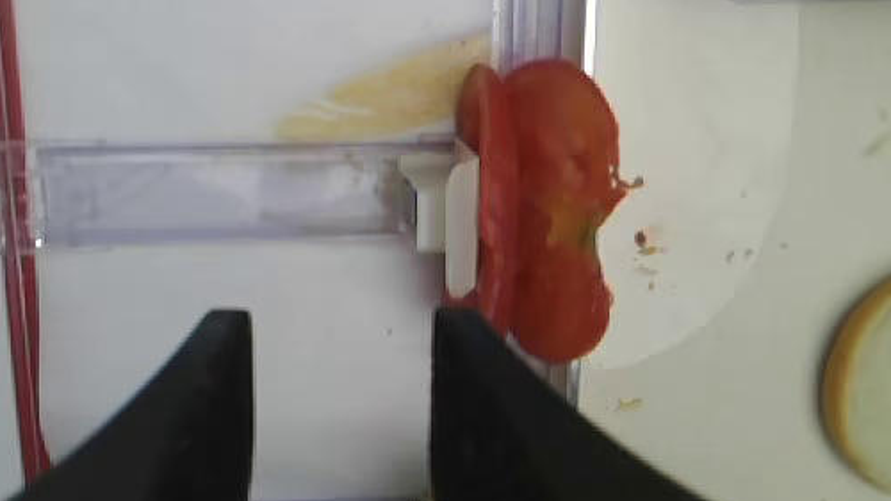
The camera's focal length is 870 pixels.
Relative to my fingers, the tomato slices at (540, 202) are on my right.
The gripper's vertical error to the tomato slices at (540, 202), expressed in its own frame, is 31 mm down.
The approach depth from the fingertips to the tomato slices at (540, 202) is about 129 mm.
